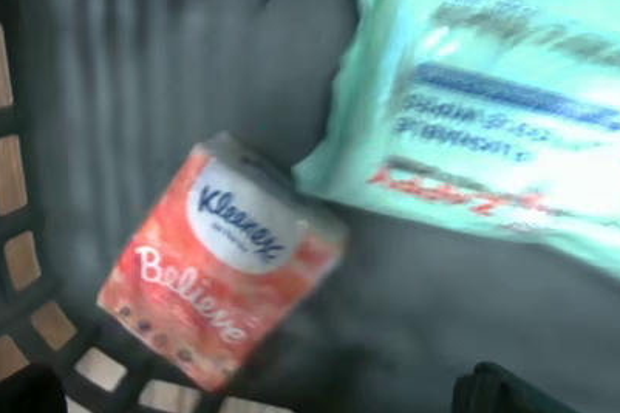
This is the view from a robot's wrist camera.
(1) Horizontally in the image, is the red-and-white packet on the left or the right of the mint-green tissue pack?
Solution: Left
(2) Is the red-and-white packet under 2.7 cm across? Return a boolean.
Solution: False
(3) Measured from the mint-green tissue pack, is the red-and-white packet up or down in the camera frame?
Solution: Down
